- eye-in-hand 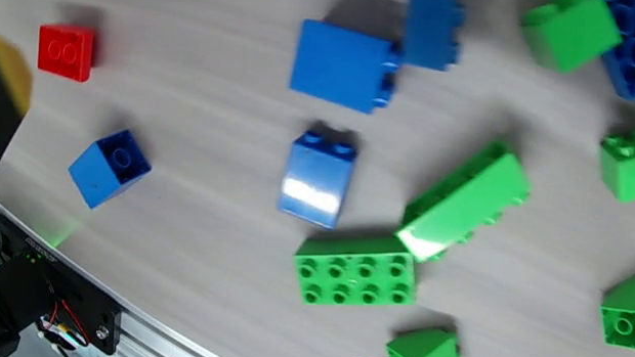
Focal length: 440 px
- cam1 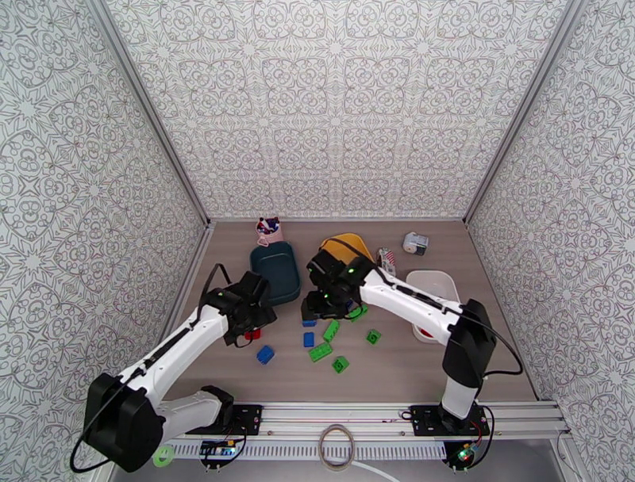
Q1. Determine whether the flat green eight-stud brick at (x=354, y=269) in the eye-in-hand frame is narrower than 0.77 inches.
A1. no

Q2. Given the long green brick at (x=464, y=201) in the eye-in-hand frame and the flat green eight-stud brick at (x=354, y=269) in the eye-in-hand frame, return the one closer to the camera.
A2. the long green brick

